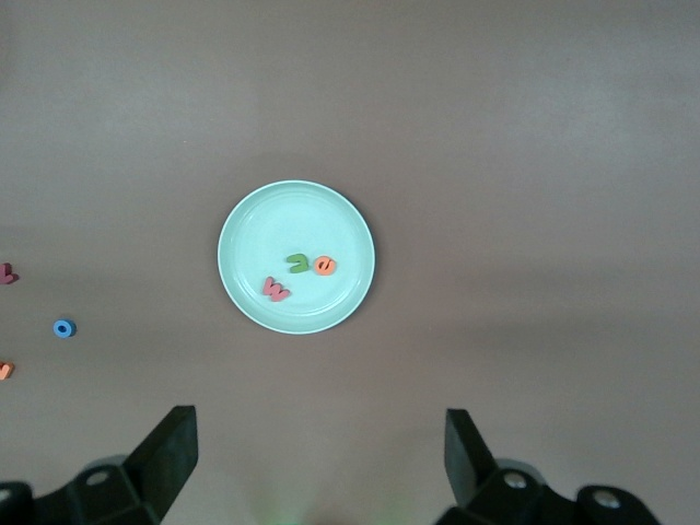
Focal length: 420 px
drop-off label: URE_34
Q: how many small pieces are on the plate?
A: Three pieces
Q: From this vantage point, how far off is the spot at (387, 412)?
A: It's about 604 mm away.
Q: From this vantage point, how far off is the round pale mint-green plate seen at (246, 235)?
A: It's roughly 543 mm from the lens.
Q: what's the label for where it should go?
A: URE_34
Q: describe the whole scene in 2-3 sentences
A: The camera looks down at a plain grey-brown surface with a mint-green plate near the middle, holding a green, an orange and a pinkish-red piece shaped like characters. To the left are a blue ring-like piece and two others partly cut off by the image edge. Two dark gripper fingers come in from the bottom corners.
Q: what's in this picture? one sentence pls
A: A round mint-green plate holding a few small coloured foam-like pieces sits on a plain grey-brown surface, with more small pieces off to the left and black gripper parts along the bottom edge.
